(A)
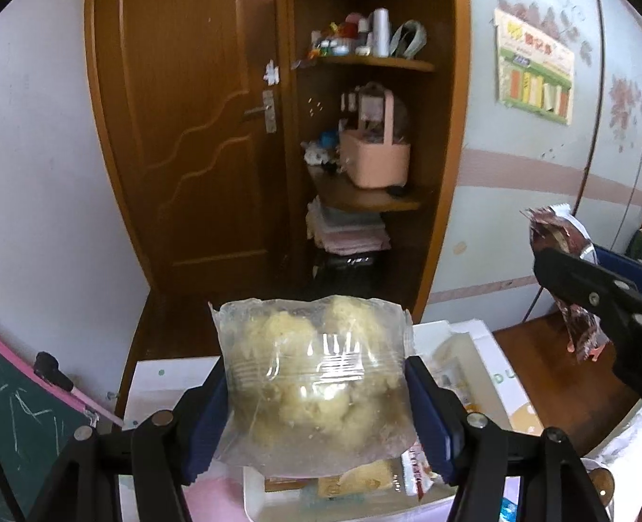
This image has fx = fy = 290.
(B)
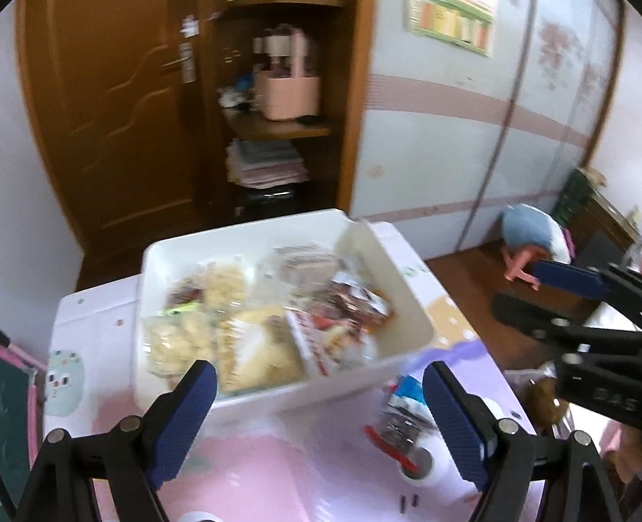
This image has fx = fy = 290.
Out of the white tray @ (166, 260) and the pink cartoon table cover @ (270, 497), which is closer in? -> The pink cartoon table cover
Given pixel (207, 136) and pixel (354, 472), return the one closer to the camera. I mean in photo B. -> Pixel (354, 472)
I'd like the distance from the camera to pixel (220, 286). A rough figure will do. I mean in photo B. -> 368 mm
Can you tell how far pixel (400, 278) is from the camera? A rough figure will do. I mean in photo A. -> 1079 mm
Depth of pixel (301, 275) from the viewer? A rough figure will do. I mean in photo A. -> 1582 mm
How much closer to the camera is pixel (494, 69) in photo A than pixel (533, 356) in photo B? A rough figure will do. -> 542 mm
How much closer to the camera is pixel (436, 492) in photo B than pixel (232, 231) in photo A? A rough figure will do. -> 1185 mm
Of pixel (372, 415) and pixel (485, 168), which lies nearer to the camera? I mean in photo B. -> Pixel (372, 415)
